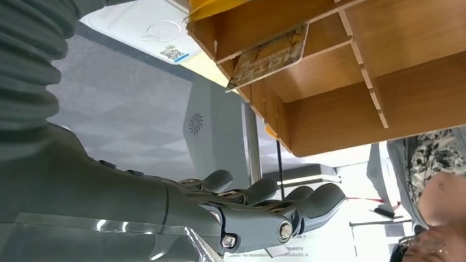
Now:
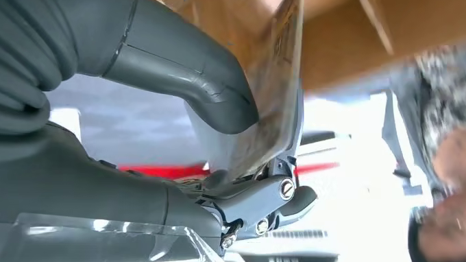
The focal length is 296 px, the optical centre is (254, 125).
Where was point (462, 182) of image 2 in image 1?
[446, 222]
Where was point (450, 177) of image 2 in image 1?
[434, 217]
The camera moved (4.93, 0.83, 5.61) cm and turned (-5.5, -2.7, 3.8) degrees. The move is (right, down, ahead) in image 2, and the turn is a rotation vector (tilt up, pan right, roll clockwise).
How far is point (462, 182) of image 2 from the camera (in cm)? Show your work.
Match in image 1: (446, 222)
Lens distortion: small
Corrected for the turn = (446, 222) rotated by (5.5, 2.7, -3.8) degrees = (467, 181)
Disparity in x = 467 − 462 = 5 px, too small to triangulate
Estimated depth ≈ 69.6 cm
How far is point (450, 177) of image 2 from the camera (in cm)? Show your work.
Match in image 1: (434, 217)
Lens distortion: small
Corrected for the turn = (434, 217) rotated by (5.5, 2.7, -3.8) degrees = (454, 176)
Disparity in x = 454 − 450 = 4 px, too small to triangulate
Estimated depth ≈ 73.2 cm
